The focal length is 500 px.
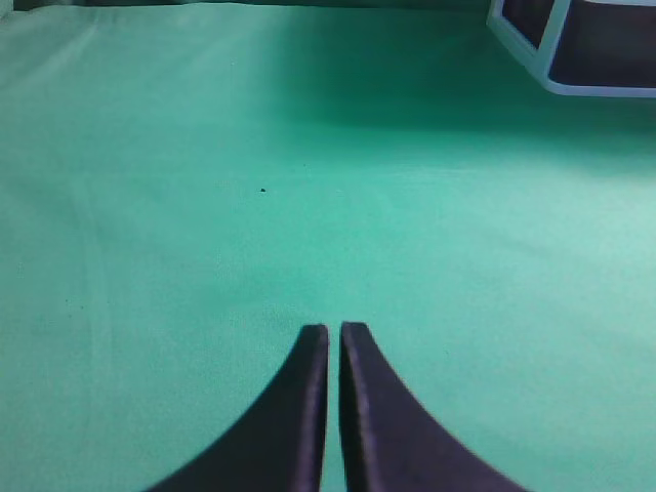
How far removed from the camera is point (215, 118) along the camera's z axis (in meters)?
0.454

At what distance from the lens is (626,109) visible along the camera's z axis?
20.13 inches

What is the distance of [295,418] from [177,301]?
8.97 inches

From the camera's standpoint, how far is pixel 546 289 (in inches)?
12.32

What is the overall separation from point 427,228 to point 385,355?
0.114m

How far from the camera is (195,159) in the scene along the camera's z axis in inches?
15.88

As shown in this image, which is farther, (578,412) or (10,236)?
(10,236)

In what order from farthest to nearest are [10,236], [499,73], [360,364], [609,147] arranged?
[499,73], [609,147], [10,236], [360,364]

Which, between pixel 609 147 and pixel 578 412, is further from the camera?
pixel 609 147

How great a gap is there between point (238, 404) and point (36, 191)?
231 mm

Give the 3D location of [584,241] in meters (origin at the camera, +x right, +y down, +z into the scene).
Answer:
(0.176, 0.008, 0.349)

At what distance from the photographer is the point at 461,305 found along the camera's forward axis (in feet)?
0.982

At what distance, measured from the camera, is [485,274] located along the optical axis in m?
0.320

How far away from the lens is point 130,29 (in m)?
0.603

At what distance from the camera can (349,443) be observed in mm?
97

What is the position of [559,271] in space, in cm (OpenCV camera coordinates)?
(14.8, 2.7, 32.6)

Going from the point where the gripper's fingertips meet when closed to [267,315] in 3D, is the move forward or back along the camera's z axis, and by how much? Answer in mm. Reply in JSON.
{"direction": "forward", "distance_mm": 166}

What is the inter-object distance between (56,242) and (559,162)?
38.6 cm

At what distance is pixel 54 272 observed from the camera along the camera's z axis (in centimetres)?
30.5

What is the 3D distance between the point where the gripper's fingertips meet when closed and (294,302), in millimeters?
176

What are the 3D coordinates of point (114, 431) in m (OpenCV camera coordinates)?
(-0.098, 0.092, 0.233)

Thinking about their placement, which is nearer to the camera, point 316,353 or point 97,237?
point 316,353

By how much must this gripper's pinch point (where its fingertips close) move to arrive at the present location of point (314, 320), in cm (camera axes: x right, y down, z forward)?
(-1.0, 2.0, 16.5)

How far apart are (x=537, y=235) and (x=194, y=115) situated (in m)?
0.306

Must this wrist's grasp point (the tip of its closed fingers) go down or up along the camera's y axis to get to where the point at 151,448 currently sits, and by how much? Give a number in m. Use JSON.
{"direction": "down", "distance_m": 0.066}

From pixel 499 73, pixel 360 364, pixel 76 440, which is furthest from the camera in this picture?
pixel 499 73

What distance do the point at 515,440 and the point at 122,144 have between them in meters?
0.354
